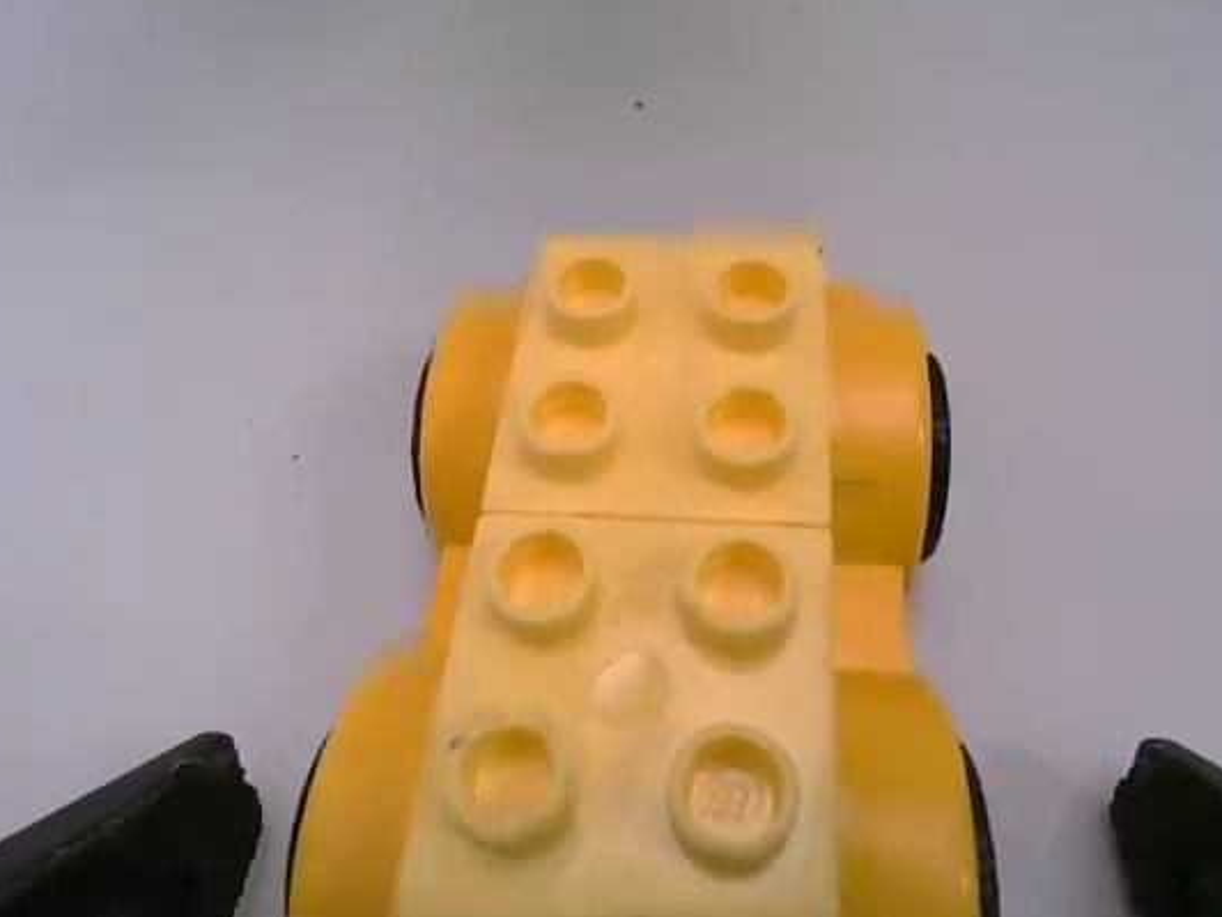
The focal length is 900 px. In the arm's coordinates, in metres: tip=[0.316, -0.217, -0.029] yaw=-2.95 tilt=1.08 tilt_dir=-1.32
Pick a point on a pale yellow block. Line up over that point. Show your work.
Pale yellow block: pixel (623, 844)
Going straight down, the gripper lands at: (681, 789)
Gap right in the picture ≈ -0.001 m
Gap up in the picture ≈ -0.012 m
Picture right, in the arm's axes = (cos(yaw), sin(yaw)) = (cos(-2.95), sin(-2.95)) = (-0.982, -0.190)
Picture up, in the arm's axes = (-sin(yaw), cos(yaw)) = (0.190, -0.982)
Move = gap right · picture right + gap up · picture up = -0.001 · (-0.982, -0.190) + (-0.012) · (0.190, -0.982) = (-0.001, 0.012) m
Goal = tip + move = (0.316, -0.217) + (-0.001, 0.012) = (0.315, -0.205) m
Length of the move = √((-0.001)² + 0.012²) = 0.012 m
Lined up already (within 0.02 m)? 0.012 < 0.02, so yes
